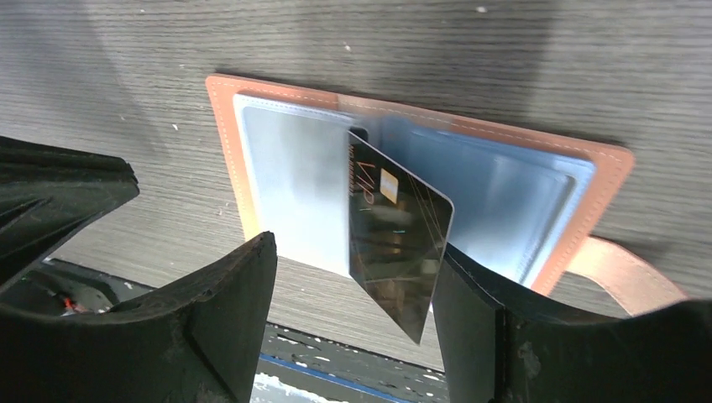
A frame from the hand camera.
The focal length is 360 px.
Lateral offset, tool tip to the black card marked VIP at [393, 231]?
0.6 inches to the right
